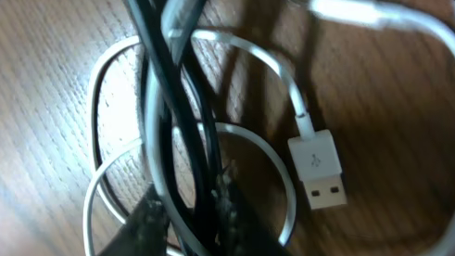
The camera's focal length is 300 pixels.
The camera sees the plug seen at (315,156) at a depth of 10 cm.
